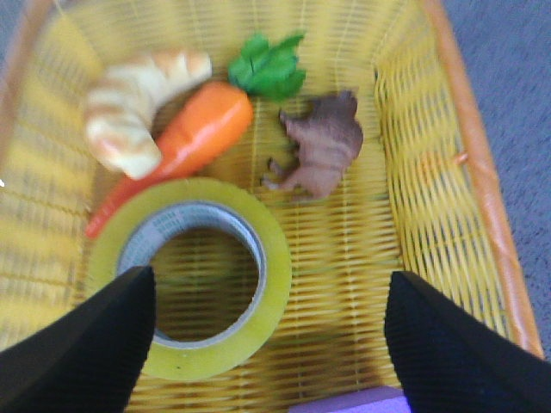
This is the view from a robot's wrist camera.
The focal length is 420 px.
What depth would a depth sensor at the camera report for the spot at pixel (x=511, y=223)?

The spot at pixel (x=511, y=223) sits about 31.1 centimeters away.

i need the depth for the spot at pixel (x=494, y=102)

34.7 centimeters.

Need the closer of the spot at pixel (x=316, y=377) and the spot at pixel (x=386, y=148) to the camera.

The spot at pixel (x=316, y=377) is in front.

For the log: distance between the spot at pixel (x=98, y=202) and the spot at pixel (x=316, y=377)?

Best guess: 18.3 centimeters.

